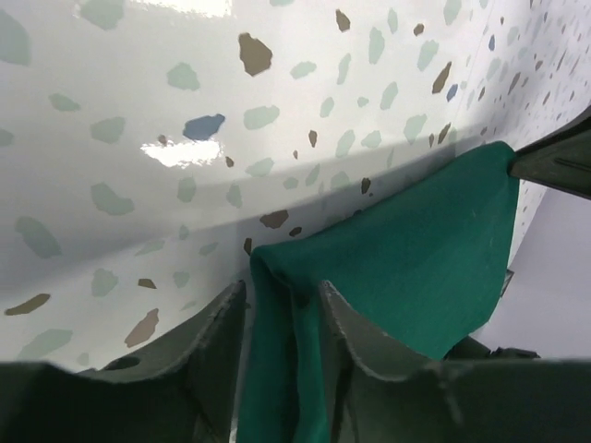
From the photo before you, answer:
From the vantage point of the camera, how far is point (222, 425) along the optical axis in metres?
0.10

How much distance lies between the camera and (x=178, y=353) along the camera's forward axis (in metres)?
0.08

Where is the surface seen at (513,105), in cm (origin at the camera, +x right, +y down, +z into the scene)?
(23.5, -13.2, 39.4)

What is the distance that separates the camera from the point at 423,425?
41mm

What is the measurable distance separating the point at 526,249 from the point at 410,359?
882mm

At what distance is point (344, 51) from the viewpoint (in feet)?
0.62

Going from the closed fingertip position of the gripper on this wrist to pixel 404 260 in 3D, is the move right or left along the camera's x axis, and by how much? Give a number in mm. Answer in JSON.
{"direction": "right", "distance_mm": 70}

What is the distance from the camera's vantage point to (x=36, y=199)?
0.400 feet

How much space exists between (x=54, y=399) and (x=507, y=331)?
1.03 m

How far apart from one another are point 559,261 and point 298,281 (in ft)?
2.69

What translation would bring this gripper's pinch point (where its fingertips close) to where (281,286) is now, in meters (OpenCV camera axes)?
(-0.002, 0.007, 0.033)

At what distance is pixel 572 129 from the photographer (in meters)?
0.32

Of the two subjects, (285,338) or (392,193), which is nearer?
(285,338)

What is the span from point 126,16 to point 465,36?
0.799ft

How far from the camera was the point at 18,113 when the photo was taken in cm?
10.9

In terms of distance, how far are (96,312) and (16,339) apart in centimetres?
2.8

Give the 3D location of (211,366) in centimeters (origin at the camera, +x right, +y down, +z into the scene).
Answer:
(-2.2, 3.5, 8.9)

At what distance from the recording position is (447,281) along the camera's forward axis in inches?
10.54

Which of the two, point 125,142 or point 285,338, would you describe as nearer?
point 125,142

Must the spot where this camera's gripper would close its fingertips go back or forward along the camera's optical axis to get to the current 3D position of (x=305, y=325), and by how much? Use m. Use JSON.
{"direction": "forward", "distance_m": 0.027}

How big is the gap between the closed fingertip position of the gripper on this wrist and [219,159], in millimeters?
64

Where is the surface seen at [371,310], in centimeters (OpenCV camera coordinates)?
(3.9, 4.7, 19.8)

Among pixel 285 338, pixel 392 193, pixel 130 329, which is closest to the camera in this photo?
pixel 130 329

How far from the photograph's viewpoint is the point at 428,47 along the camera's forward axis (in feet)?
0.78

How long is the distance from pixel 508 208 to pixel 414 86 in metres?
0.16

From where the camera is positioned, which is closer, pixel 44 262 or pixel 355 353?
pixel 355 353

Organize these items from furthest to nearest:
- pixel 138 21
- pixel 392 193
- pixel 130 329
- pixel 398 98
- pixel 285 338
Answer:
pixel 392 193
pixel 398 98
pixel 285 338
pixel 130 329
pixel 138 21
